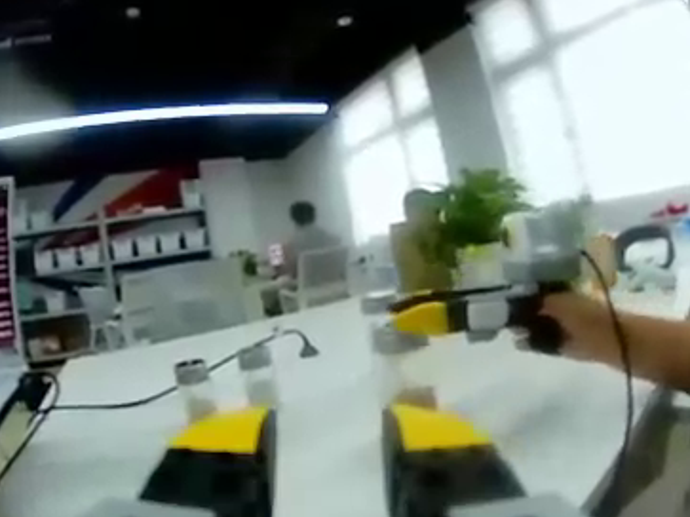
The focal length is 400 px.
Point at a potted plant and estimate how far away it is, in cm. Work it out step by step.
Location: (462, 240)
Edges: (454, 272), (494, 169)
Apparent size = √((494 - 454)² + (272 - 169)²) = 110 px
Actual size ≈ 34.3 cm
Distance = focal length · actual size / apparent size = 400 · 34.3 / 110 = 124.7 cm
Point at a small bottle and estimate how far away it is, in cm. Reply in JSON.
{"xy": [192, 373], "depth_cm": 45.1}
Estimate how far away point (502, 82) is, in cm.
270.6
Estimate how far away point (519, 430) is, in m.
0.311
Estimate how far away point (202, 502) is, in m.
0.065
